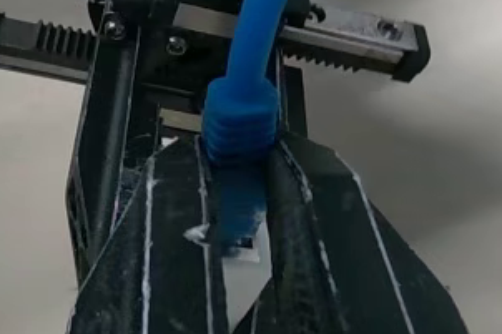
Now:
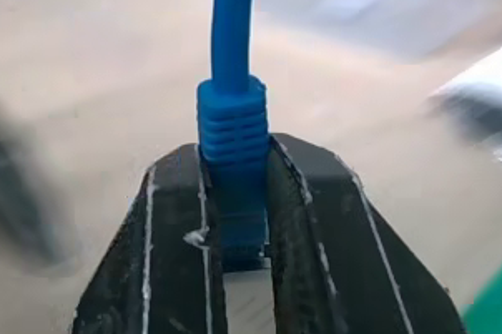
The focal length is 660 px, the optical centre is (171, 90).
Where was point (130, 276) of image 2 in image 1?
on the gripper
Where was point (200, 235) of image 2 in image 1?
on the gripper
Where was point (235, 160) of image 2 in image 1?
on the gripper
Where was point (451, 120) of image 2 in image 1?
out of view
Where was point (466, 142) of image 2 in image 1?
out of view
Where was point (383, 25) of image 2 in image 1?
out of view
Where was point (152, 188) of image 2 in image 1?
on the gripper
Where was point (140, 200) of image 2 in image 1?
on the gripper
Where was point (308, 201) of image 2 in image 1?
on the gripper
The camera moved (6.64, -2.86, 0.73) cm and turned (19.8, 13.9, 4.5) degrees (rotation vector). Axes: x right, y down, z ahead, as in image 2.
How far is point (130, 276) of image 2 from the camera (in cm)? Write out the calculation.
Match in image 1: it moves with the camera, so can't triangulate
Depth by eye ≈ 6.5 cm
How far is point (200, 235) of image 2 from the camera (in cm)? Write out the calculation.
Match in image 1: it moves with the camera, so can't triangulate
Depth by eye ≈ 6.9 cm
